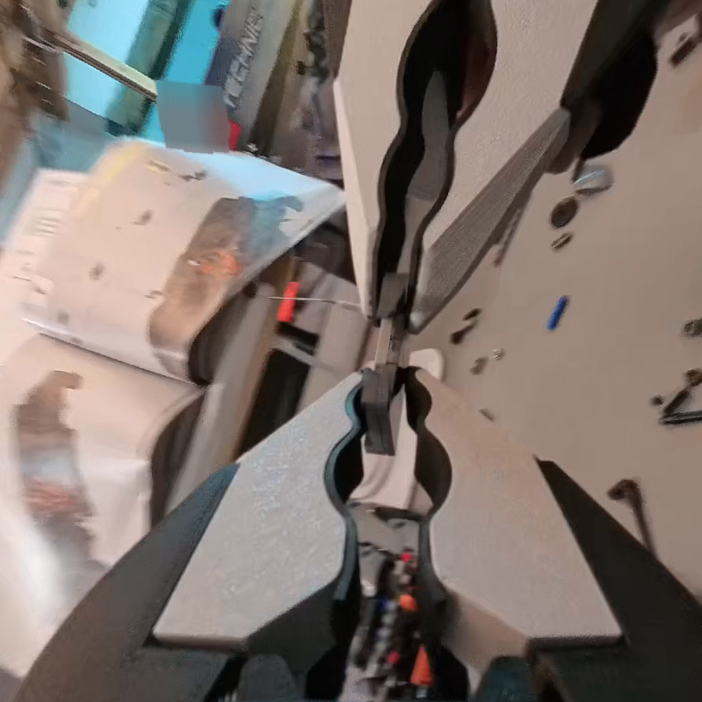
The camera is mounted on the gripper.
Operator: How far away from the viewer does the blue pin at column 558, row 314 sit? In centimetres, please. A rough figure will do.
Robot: 32 cm
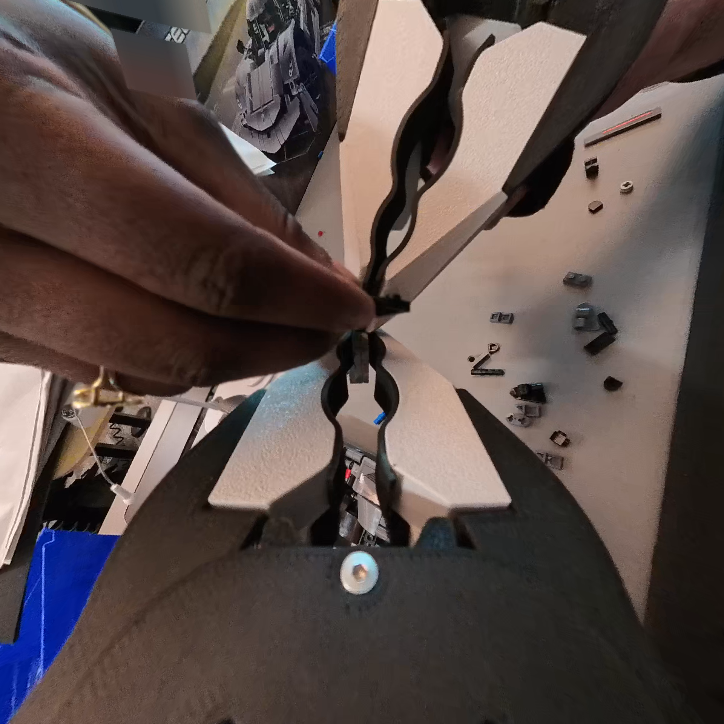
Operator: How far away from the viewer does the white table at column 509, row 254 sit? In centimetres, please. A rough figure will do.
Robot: 27 cm
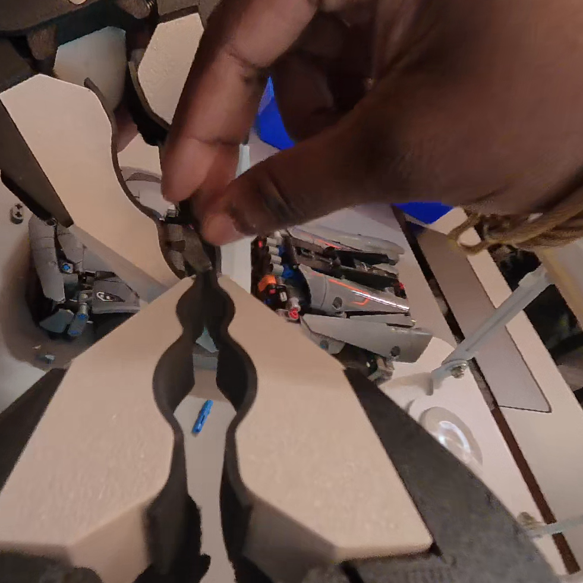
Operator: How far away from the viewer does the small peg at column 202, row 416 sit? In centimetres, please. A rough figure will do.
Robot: 29 cm
